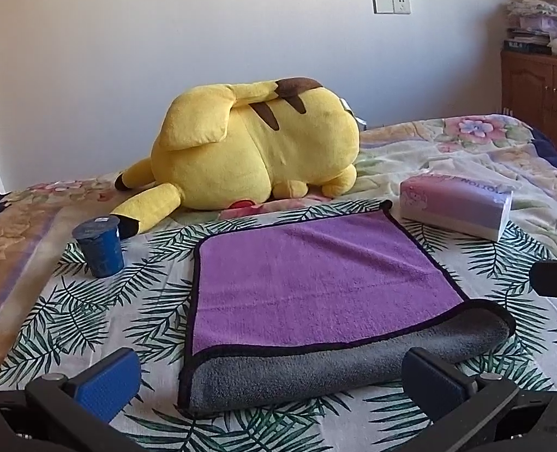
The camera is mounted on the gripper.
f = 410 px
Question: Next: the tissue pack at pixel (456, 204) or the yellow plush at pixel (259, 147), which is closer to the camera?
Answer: tissue pack

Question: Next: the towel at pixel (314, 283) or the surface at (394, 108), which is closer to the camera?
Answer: towel at pixel (314, 283)

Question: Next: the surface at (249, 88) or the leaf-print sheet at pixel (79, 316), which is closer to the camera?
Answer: leaf-print sheet at pixel (79, 316)

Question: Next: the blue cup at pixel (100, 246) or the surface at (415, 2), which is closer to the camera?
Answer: blue cup at pixel (100, 246)

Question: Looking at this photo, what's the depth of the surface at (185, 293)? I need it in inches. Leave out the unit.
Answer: 17.5

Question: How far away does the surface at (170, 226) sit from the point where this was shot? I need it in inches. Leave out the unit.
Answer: 25.0

